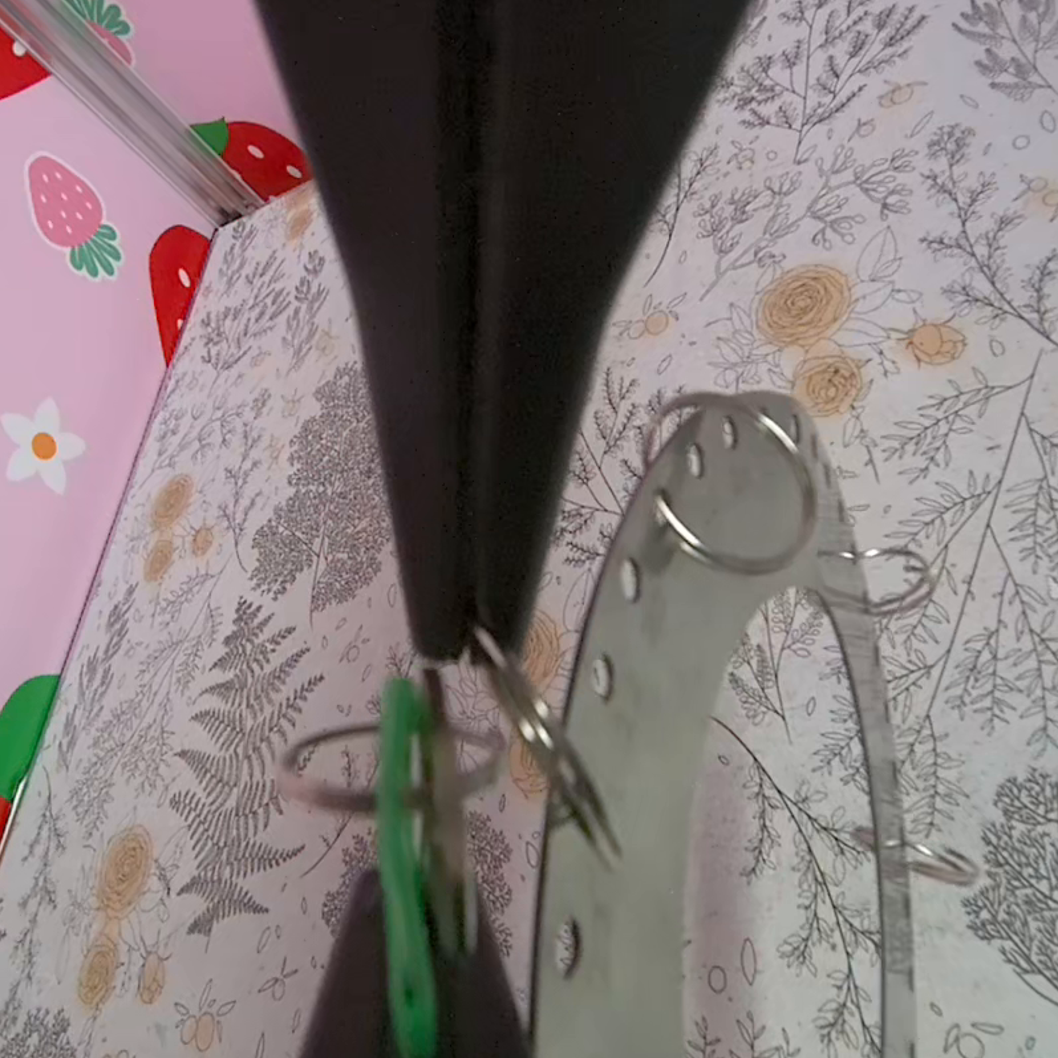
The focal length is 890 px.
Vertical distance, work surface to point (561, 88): 28.0 cm
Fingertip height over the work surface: 22.6 cm
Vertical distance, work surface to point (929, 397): 0.0 cm
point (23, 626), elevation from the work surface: 1.8 cm
